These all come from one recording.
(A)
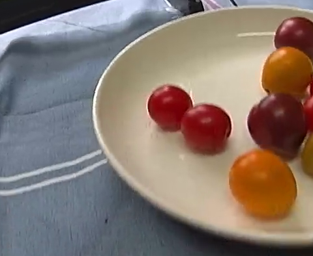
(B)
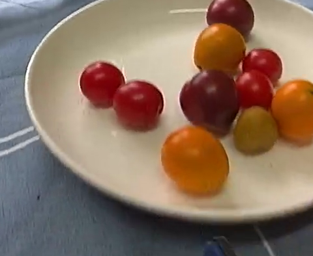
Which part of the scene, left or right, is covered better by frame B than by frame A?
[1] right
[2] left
1
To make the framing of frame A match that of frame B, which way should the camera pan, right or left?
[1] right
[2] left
1
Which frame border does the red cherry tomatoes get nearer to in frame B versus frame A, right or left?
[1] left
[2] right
1
